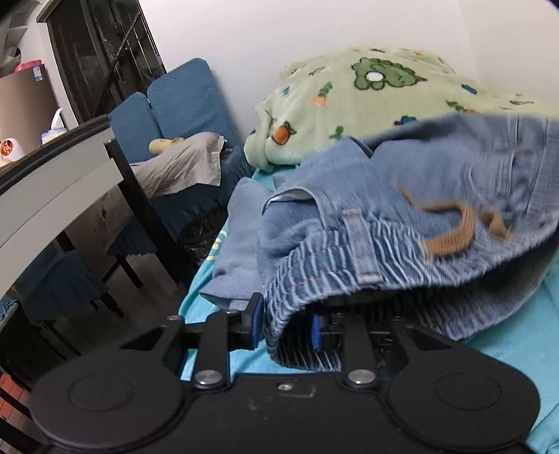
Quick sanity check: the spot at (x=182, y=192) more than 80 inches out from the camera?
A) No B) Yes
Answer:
A
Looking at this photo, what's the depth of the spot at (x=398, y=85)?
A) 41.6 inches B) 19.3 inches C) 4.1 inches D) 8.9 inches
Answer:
B
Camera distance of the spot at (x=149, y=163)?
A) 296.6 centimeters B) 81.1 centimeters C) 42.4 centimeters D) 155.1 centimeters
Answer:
B
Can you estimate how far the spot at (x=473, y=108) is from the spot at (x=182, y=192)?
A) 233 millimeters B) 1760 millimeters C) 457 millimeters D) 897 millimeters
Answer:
D
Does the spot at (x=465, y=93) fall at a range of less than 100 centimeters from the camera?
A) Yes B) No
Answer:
A
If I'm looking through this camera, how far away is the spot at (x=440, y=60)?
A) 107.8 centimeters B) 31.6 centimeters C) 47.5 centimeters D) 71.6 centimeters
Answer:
D
